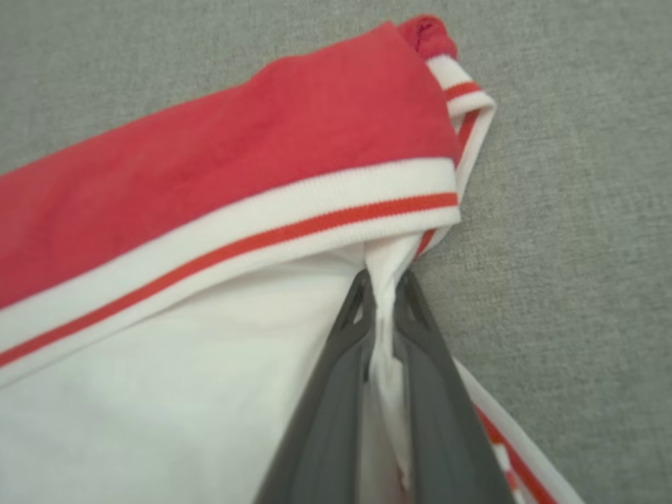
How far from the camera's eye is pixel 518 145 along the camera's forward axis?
0.10 metres

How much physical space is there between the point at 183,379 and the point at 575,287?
10.9 centimetres

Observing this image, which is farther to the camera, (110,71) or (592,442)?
(110,71)

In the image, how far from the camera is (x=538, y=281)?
0.282 ft

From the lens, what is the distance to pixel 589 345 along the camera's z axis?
3.14 inches

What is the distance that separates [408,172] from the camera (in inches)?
3.20

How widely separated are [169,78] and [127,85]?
0.02 meters

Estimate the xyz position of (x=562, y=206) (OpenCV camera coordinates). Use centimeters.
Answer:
(6.3, -1.3, 9.0)

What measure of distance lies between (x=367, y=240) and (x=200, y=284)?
0.05 meters

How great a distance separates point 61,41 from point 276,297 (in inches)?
6.28

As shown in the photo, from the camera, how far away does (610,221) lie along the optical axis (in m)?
0.09

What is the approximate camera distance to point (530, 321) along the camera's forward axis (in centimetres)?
8.4

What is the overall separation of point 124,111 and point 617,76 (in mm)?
170

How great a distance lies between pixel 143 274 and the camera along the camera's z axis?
0.338 ft

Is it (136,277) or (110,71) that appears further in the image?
(110,71)

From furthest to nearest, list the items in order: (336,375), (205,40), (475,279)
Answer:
(205,40) > (475,279) > (336,375)

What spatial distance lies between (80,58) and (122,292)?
112 mm

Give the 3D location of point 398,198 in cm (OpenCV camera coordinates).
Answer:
(1.5, -1.2, 8.0)

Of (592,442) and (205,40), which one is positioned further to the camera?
(205,40)

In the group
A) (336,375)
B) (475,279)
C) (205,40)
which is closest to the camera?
(336,375)

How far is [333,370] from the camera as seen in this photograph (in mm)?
69

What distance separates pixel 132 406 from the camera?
0.10 meters

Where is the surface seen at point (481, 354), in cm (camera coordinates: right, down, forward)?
(3.7, 2.6, 8.5)
